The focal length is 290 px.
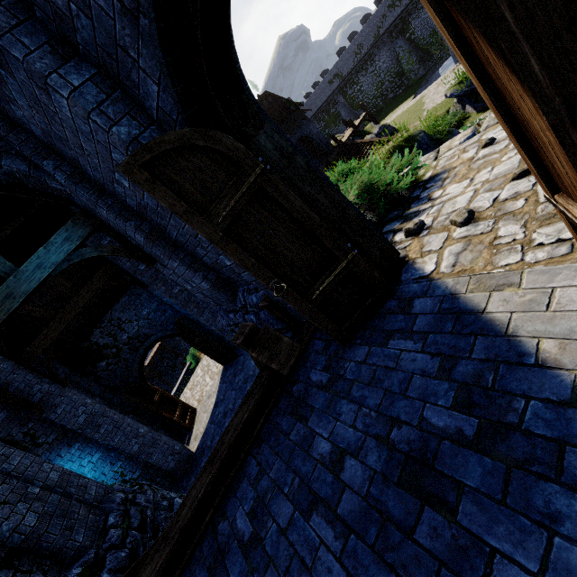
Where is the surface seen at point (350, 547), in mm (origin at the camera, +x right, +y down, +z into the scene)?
(387, 1626, 1810)

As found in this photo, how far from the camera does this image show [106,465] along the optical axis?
10133 millimetres

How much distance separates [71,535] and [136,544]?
0.98 meters

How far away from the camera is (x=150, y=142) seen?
7.42ft

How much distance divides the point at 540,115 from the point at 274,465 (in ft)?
10.2

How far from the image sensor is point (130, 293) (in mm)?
13570

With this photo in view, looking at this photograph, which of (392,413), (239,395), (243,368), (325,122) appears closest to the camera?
(392,413)

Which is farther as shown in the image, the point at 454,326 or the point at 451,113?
the point at 451,113

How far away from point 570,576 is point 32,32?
15.4 ft

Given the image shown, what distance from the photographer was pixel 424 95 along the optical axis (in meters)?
33.1

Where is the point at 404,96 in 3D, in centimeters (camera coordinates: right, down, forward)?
(1633, -2713, 4066)

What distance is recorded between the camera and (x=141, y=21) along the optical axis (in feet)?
6.24

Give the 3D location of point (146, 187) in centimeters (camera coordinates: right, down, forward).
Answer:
(-116, -82, 236)

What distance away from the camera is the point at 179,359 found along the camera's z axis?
35.5m

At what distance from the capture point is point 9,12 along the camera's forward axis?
2.31 metres

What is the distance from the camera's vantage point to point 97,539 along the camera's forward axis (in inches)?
186

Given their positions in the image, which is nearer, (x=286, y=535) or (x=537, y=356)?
(x=537, y=356)

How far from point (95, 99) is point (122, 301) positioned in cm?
1262

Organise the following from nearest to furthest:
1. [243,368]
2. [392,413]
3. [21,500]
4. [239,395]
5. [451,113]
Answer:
[392,413] → [21,500] → [239,395] → [243,368] → [451,113]

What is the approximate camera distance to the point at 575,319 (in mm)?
1639

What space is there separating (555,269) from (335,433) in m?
2.01

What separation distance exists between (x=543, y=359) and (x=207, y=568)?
3.24 meters

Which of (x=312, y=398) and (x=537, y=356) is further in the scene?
(x=312, y=398)
